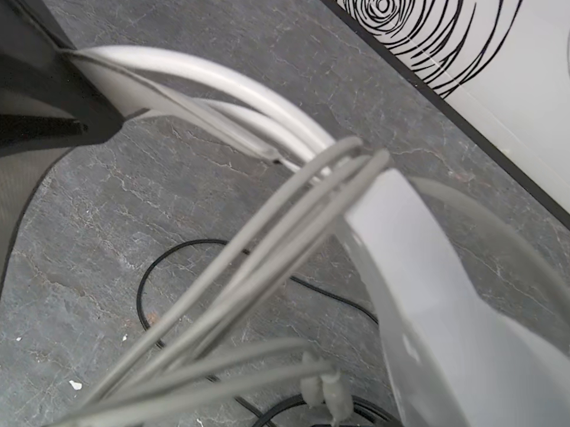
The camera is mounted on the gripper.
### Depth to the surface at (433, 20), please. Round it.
I'd estimate 55 centimetres.

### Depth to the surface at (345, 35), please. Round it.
I'd estimate 55 centimetres.

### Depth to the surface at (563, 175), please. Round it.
I'd estimate 56 centimetres.

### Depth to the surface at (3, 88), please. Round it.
I'd estimate 10 centimetres.

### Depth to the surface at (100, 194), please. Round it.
I'd estimate 38 centimetres.

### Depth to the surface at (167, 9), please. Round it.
I'd estimate 49 centimetres.

